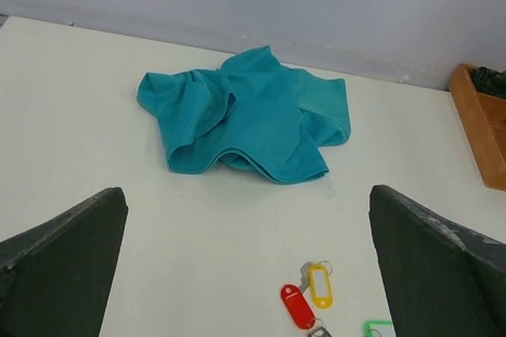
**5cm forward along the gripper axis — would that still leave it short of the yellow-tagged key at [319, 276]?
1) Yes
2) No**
1)

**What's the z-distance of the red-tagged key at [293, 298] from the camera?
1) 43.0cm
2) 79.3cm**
1)

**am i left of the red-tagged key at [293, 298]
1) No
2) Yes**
2)

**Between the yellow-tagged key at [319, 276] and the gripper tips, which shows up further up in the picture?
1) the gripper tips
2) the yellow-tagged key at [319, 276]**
1)

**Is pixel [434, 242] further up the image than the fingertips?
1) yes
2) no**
2)

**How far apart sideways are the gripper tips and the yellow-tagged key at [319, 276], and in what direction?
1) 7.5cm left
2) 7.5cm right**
2)

